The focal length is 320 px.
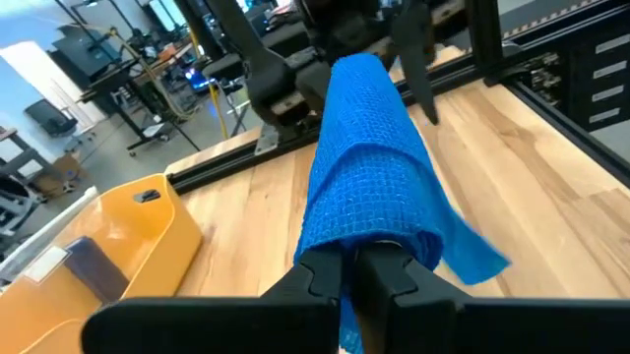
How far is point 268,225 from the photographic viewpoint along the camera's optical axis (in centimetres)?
48.3

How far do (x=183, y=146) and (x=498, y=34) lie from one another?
11.147ft

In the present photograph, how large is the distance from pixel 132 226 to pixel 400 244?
0.575m

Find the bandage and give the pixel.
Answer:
[369,177]

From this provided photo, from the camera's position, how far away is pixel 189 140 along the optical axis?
134.97 inches

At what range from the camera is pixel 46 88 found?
405.8 cm

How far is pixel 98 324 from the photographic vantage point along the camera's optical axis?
3.4 cm

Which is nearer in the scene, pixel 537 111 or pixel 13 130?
pixel 537 111

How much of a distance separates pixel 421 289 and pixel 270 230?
1.396 feet

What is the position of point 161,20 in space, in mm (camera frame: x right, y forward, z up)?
(-2005, 4070, 2060)

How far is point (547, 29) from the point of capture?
0.521 metres

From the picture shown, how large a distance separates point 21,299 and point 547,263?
0.611m

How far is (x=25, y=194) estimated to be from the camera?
2.865 meters

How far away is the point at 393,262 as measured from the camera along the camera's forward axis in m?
0.072

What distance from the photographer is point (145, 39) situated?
3748mm

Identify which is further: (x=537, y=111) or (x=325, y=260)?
(x=537, y=111)

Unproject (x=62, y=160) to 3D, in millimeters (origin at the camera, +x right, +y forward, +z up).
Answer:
(-3102, 3834, 232)

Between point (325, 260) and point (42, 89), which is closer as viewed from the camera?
point (325, 260)
